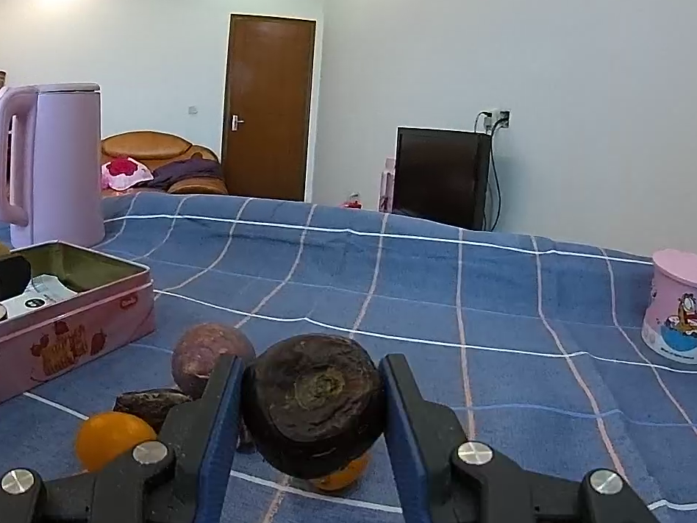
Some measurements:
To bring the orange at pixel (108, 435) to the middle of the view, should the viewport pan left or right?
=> left
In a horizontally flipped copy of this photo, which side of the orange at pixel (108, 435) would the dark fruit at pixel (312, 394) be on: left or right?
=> left
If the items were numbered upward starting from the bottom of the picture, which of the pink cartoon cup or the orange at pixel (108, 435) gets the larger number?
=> the pink cartoon cup
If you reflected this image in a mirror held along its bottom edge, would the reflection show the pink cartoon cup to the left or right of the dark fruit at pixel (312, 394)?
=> right
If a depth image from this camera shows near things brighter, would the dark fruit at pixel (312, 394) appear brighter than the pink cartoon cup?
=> yes
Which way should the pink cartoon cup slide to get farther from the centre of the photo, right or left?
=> right
